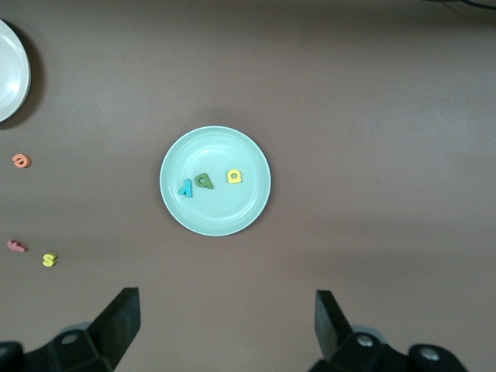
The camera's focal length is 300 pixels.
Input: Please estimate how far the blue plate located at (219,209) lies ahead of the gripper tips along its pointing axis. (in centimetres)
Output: The blue plate located at (219,209) is 39.9 centimetres ahead.
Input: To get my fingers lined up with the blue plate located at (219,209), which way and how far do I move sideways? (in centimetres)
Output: Should be 4.2 centimetres left.
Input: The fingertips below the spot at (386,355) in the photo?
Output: No.
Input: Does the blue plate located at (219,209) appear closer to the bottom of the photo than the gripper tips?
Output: No.
